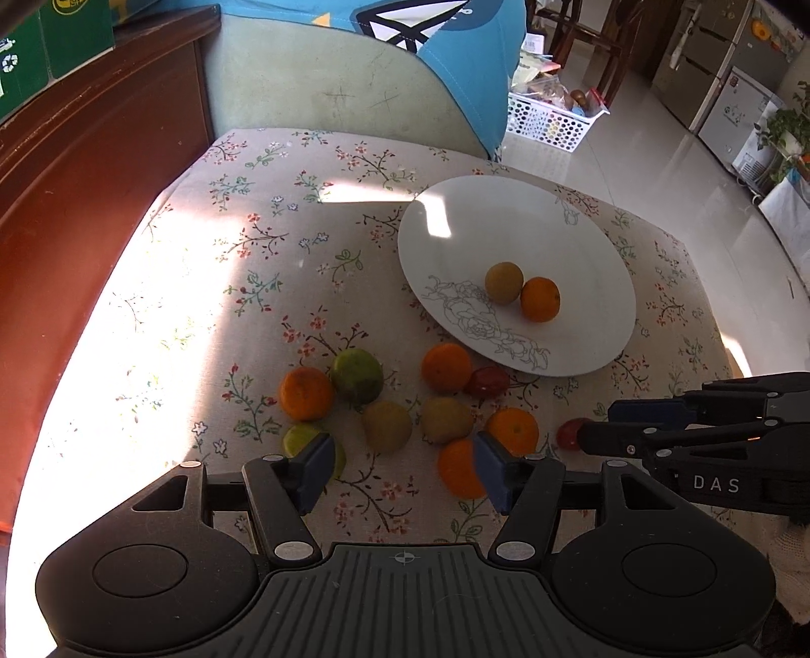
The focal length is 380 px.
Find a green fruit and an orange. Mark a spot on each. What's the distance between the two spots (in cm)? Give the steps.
Green fruit: pixel (355, 373), depth ≈ 20.6 cm
Orange: pixel (305, 392), depth ≈ 19.6 cm
Gap across the image ≈ 2.8 cm
Depth gap = 20.6 - 19.6 = 1.0 cm
Straight-line distance = sqrt(gap across the image^2 + depth gap^2) = sqrt(2.8^2 + 1.0^2) = 3.0 cm
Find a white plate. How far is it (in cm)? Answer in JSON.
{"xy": [465, 224], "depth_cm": 30.0}
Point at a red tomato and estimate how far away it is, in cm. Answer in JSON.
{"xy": [566, 435], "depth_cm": 21.5}
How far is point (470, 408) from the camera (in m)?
0.230
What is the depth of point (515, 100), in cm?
97.0
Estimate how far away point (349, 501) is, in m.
0.193
